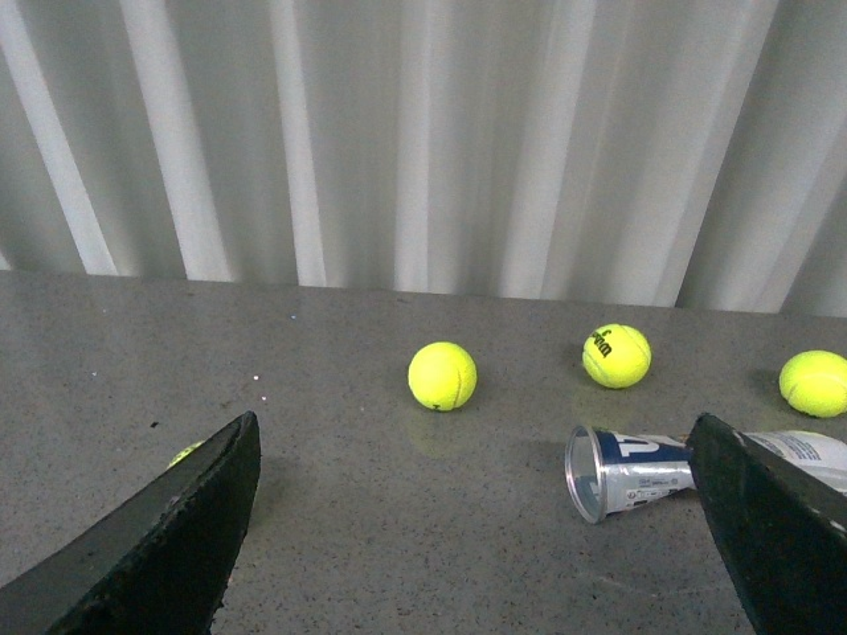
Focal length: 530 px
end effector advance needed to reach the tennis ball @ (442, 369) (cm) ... 33.4
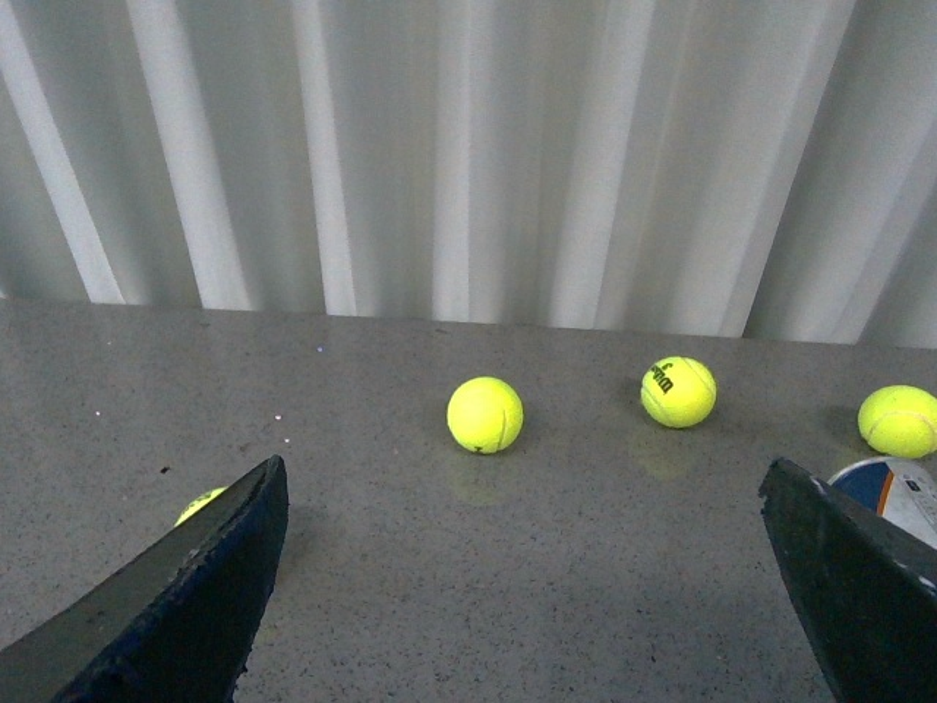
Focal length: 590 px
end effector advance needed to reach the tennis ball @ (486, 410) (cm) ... 33.1
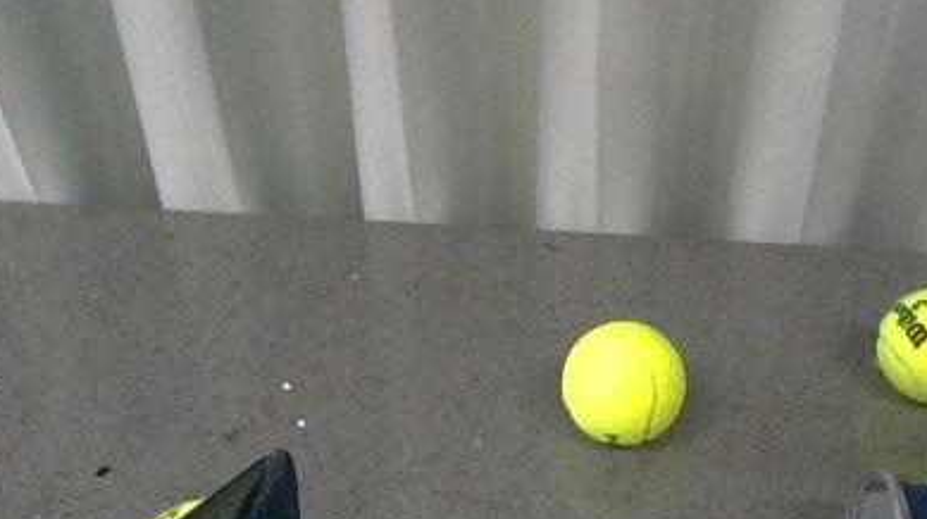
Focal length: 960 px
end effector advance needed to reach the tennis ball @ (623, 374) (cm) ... 33.3
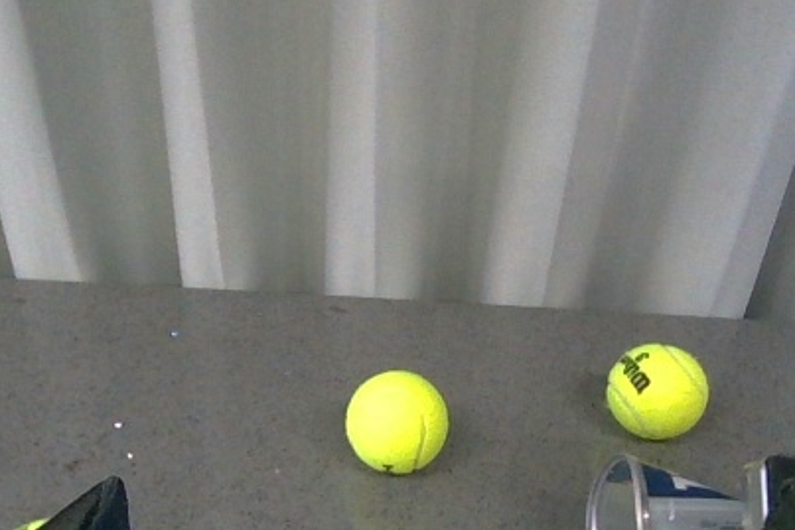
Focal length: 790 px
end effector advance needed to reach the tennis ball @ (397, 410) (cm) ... 33.4
